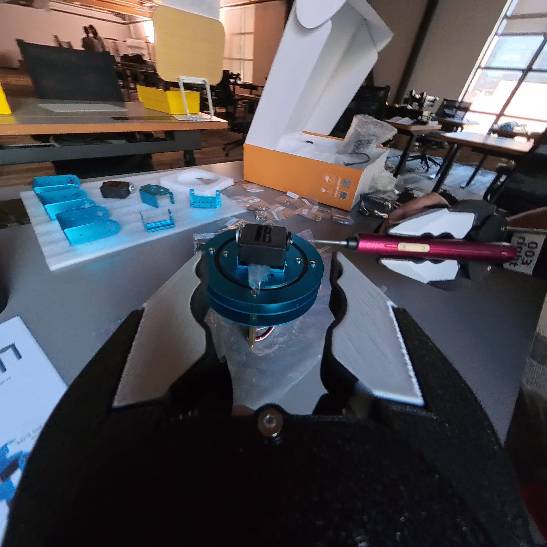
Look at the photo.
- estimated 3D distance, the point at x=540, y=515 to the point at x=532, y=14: 688.9 centimeters
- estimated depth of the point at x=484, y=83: 438.7 centimeters
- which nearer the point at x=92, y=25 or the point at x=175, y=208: The point at x=175, y=208
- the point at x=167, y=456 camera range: 4.6 centimeters
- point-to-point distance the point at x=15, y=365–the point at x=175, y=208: 31.3 centimeters
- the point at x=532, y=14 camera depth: 373.7 centimeters
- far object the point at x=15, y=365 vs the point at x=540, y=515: The point at x=540, y=515
